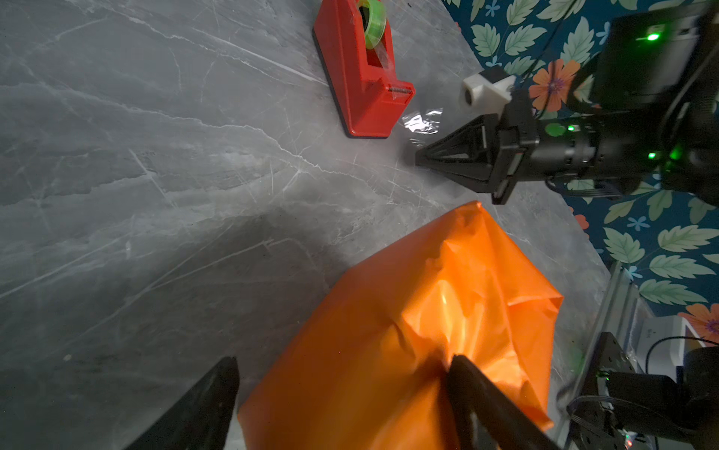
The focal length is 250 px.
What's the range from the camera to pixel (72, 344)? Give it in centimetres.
It's about 13.8 cm away.
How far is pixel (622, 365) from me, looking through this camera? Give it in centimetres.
Roughly 38.5 cm from the viewpoint.
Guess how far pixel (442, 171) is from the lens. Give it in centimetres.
28.6 cm from the camera.
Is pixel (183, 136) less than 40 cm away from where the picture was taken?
yes
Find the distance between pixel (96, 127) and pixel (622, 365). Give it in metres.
It's about 0.687 m.
